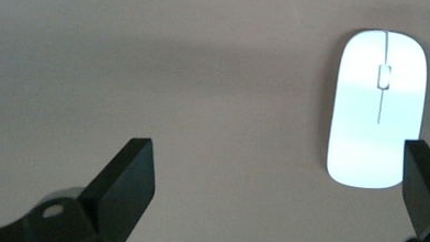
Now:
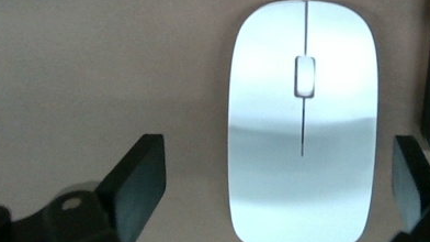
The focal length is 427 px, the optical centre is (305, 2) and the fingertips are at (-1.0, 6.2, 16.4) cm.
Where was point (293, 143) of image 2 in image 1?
[374, 115]
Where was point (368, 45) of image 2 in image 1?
[422, 62]
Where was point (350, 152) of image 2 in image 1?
[406, 124]
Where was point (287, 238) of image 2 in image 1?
[362, 176]
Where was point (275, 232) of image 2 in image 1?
[356, 173]
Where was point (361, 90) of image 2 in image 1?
[415, 88]
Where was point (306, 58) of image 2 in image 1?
[385, 66]
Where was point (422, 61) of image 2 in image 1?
out of view
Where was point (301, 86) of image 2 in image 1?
[381, 82]
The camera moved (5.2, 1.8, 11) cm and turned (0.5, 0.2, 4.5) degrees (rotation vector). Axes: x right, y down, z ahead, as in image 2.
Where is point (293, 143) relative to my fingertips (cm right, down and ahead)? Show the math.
Match in image 1: (374, 115)
Lens distortion: small
Without the rotation = (374, 115) rotated by (-0.5, -0.2, -4.5) degrees = (381, 113)
Shift in x = 381 - 293 = 88 px
Pixels from centre = 381 - 305 = 76 px
Depth = (focal length * move right - pixels from centre * move ahead) / shift = (427 * 5.2 - 76 * 11) / 88 = (2220.4 - 836) / 88 = 1384.4 / 88 = 15.7 cm
Right of the camera = (x - centre x) * depth / focal length = (293 - 305) * 15.7 / 427 = -0.4 cm
Down from the camera = (y - centre y) * depth / focal length = (143 - 2) * 15.7 / 427 = 5.2 cm
From the fingertips = (right, down, depth) - fingertips = (-0.4, 5.2, 15.7) - (-1.0, 6.2, 16.4) = (0.6, -1.0, -0.7) cm
Between the fingers? maybe
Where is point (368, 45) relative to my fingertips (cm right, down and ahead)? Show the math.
Match in image 1: (422, 62)
Lens distortion: small
Without the rotation = (422, 62) rotated by (-0.5, -0.2, -4.5) degrees = (425, 56)
Shift in x = 425 - 368 = 57 px
Pixels from centre = 425 - 305 = 120 px
Depth = (focal length * move right - pixels from centre * move ahead) / shift = (427 * 5.2 - 120 * 11) / 57 = (2220.4 - 1320) / 57 = 900.4 / 57 = 15.8 cm
Right of the camera = (x - centre x) * depth / focal length = (368 - 305) * 15.8 / 427 = 2.3 cm
Down from the camera = (y - centre y) * depth / focal length = (45 - 2) * 15.8 / 427 = 1.6 cm
From the fingertips = (right, down, depth) - fingertips = (2.3, 1.6, 15.8) - (-1.0, 6.2, 16.4) = (3.3, -4.6, -0.6) cm
Between the fingers? no
